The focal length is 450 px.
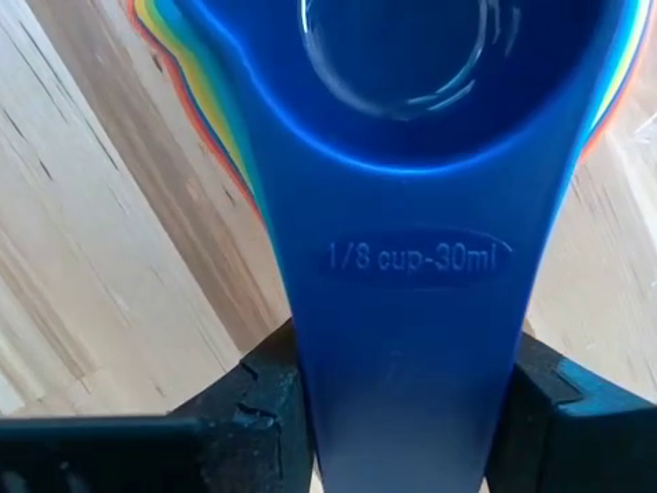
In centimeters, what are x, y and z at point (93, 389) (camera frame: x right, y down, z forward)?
(-8.1, 5.0, 15.6)

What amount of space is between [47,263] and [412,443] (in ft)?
0.43

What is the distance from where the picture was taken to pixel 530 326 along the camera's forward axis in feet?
0.46

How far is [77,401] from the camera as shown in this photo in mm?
158

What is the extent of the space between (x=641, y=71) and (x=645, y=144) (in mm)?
21

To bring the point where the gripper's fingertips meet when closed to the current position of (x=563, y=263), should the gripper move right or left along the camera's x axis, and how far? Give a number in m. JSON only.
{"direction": "right", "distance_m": 0.058}

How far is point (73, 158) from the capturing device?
5.56 inches

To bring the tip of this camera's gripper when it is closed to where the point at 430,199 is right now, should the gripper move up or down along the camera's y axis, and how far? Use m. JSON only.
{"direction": "up", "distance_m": 0.025}

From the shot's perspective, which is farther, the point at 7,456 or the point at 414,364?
the point at 414,364

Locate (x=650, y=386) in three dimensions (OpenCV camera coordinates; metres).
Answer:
(0.106, 0.046, 0.140)

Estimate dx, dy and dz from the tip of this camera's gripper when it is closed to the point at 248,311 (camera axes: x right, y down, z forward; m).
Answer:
(-0.041, 0.003, 0.038)

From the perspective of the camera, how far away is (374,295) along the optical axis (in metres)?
0.07

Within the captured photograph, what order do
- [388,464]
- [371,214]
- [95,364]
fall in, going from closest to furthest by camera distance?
[371,214], [388,464], [95,364]

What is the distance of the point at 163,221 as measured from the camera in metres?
0.14

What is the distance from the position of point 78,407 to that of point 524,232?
162 mm

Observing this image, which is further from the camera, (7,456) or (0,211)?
(0,211)

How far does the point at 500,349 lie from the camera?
0.07 metres

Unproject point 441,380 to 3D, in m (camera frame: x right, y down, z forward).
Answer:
(0.018, 0.022, 0.071)

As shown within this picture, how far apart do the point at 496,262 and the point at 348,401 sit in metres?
0.03

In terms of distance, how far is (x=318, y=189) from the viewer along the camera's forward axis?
61mm

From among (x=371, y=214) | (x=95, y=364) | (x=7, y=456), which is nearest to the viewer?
(x=7, y=456)

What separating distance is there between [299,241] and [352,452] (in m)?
0.04

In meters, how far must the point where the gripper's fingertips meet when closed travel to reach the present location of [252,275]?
0.05

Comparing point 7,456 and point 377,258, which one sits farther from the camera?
point 377,258

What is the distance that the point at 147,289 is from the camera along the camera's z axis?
14.8 centimetres

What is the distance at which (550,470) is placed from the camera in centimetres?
6.0
